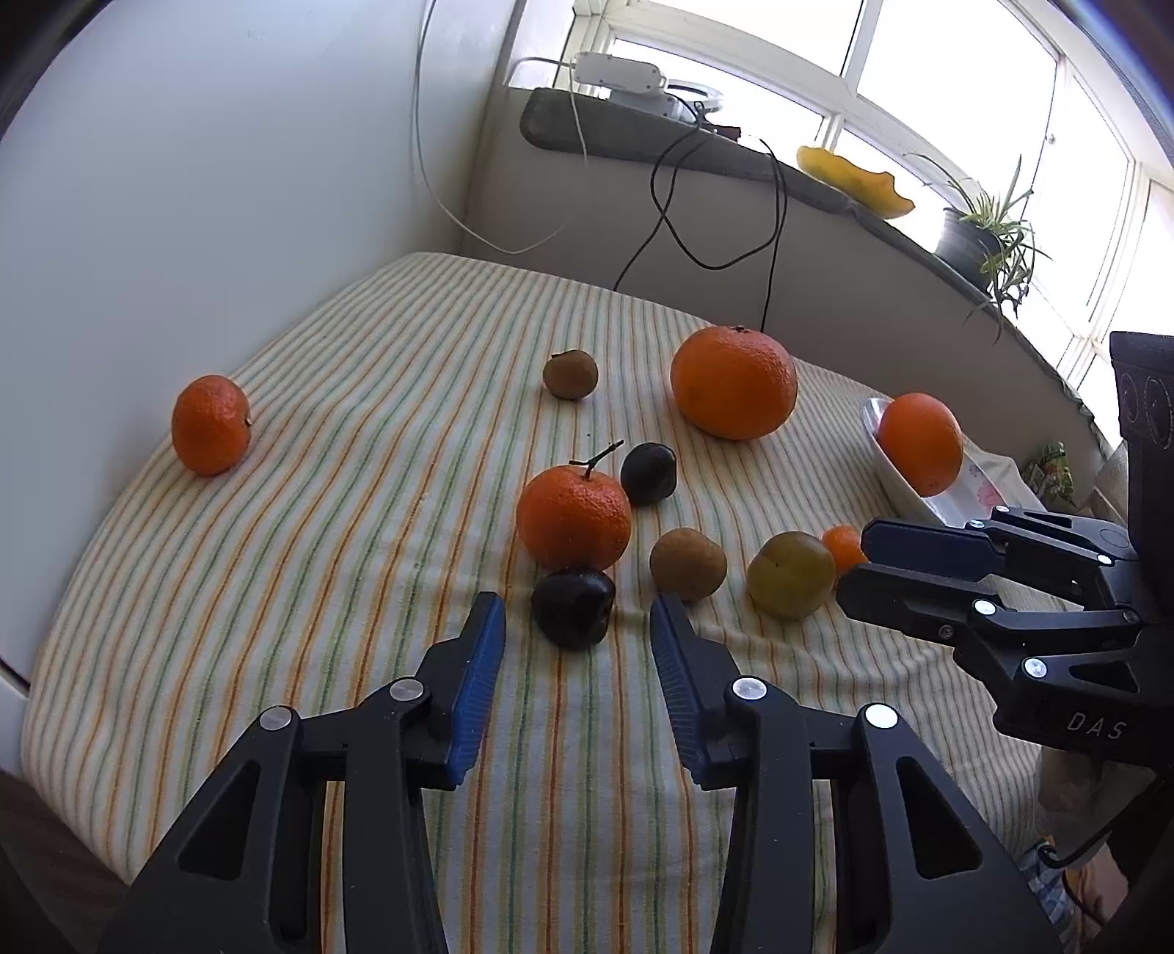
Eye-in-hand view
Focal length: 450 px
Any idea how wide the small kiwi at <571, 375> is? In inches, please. roughly 1.1 inches
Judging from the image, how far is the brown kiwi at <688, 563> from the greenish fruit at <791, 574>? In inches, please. roughly 1.6 inches
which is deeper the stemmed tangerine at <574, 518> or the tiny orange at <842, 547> the tiny orange
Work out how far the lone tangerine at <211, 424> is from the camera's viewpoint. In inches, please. roughly 4.9 inches
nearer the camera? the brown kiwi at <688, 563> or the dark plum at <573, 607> the dark plum
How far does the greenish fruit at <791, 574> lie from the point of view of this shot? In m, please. roughly 0.146 meters
